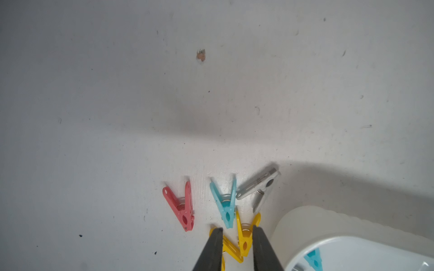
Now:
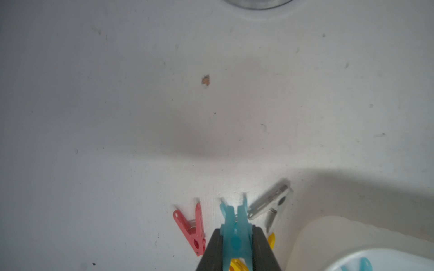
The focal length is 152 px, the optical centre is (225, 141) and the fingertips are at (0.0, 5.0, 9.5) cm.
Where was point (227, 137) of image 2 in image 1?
[220, 117]
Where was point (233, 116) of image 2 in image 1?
[227, 96]
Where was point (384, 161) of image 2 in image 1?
[367, 152]
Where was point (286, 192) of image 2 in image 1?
[274, 174]
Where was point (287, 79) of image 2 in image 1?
[284, 62]
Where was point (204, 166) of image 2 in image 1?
[195, 145]
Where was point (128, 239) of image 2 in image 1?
[117, 212]
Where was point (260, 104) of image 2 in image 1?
[255, 86]
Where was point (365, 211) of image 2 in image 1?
[345, 197]
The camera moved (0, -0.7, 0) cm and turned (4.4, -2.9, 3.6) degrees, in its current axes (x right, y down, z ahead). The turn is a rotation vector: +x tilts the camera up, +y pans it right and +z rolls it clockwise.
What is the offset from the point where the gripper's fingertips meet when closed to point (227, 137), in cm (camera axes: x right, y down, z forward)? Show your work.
In image 1: (220, 117)
Lens distortion: small
Corrected for the turn = (220, 117) rotated by (-4.4, 2.9, -3.6) degrees = (227, 129)
Shift in y = 129 - 137 = -8 px, too small to triangulate
Estimated depth: about 16.9 cm
Right of the camera = (x - centre x) * depth / focal length = (227 - 225) * 16.9 / 152 = 0.2 cm
Down from the camera = (y - centre y) * depth / focal length = (137 - 141) * 16.9 / 152 = -0.4 cm
Offset = (right, down, depth) - fingertips = (0.2, -0.4, 16.9) - (0.0, 5.0, 9.5) = (0.2, -5.4, 7.4) cm
Between the fingers? no
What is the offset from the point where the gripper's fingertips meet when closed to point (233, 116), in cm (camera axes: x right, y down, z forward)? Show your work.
In image 1: (227, 96)
Lens distortion: small
Corrected for the turn = (227, 96) rotated by (-4.4, 2.9, -3.6) degrees = (232, 108)
Shift in y = 108 - 116 = -8 px, too small to triangulate
Estimated depth: about 16.7 cm
Right of the camera = (x - centre x) * depth / focal length = (233 - 225) * 16.7 / 152 = 0.9 cm
Down from the camera = (y - centre y) * depth / focal length = (116 - 141) * 16.7 / 152 = -2.7 cm
Offset = (right, down, depth) - fingertips = (0.9, -2.7, 16.7) - (0.0, 5.0, 9.5) = (0.9, -7.7, 7.2) cm
Between the fingers? no
